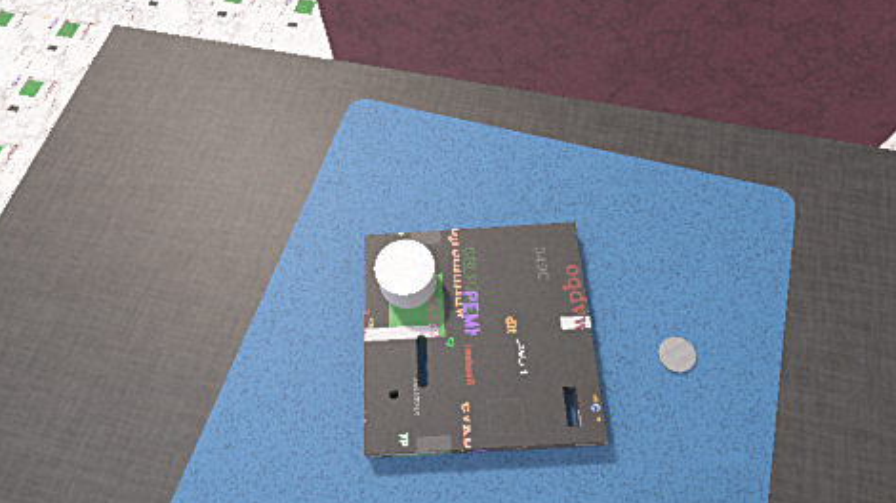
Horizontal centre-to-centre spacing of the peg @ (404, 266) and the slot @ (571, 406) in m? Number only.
0.11
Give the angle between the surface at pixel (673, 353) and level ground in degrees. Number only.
0
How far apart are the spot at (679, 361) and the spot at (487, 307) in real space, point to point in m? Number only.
0.11
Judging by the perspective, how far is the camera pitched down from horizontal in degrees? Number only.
64
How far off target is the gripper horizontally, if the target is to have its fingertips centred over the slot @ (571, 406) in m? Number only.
0.10
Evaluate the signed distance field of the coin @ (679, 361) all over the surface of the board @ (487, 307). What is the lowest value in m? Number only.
0.04
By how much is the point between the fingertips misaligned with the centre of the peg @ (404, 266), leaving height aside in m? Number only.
0.14
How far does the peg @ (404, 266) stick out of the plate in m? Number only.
0.02
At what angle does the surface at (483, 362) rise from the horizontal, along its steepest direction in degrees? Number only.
0
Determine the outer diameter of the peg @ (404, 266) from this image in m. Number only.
0.03
